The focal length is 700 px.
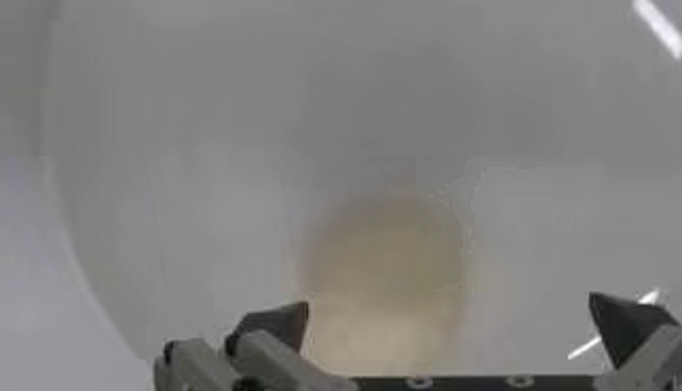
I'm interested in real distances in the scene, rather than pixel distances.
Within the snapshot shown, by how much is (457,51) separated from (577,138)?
0.259 ft

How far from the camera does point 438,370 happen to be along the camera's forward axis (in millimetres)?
356

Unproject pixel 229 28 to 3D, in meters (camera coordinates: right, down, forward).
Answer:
(-0.049, -0.074, 0.311)

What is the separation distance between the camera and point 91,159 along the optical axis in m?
0.304

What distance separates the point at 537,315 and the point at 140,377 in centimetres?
19.6

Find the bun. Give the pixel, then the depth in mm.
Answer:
(389,280), 344 mm

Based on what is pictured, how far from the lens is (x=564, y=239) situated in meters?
0.356

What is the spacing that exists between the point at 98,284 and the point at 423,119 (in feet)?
0.534

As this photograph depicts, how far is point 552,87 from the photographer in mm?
343

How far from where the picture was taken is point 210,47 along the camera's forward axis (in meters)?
0.311

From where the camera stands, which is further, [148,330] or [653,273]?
[653,273]

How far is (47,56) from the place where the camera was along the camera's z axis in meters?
0.307

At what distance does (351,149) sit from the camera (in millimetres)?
331

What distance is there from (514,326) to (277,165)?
14.8 centimetres

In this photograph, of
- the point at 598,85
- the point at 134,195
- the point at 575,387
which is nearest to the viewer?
the point at 575,387

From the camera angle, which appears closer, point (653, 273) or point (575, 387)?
point (575, 387)

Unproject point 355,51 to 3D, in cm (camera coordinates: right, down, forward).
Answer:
(0.7, -6.7, 32.5)

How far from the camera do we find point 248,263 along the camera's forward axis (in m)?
0.331
